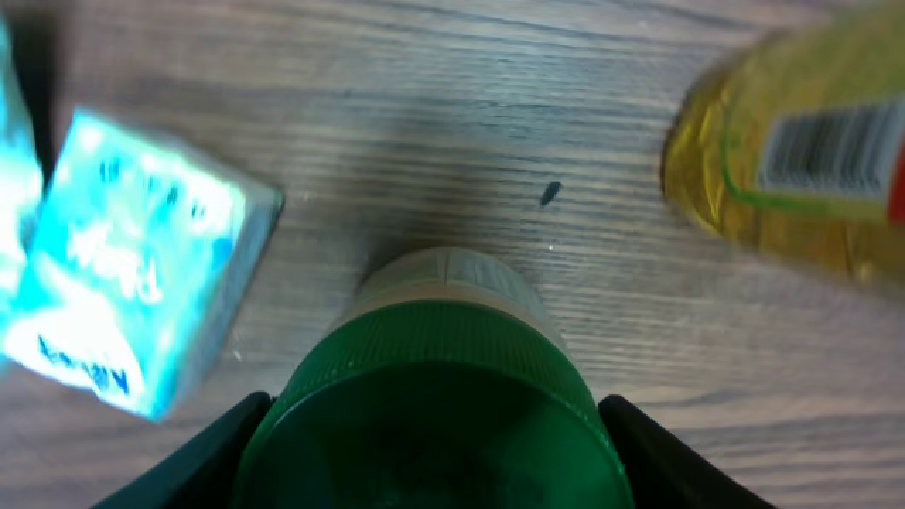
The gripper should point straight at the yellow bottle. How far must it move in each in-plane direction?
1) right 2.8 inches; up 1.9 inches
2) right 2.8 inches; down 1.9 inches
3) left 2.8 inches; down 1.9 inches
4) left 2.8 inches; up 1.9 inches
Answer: 1) right 2.8 inches; up 1.9 inches
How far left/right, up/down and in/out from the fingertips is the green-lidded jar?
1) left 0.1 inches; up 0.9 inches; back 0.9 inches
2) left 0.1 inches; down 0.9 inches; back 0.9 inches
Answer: 1) left 0.1 inches; up 0.9 inches; back 0.9 inches
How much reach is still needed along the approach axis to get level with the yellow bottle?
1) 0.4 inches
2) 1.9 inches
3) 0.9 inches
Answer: 3) 0.9 inches
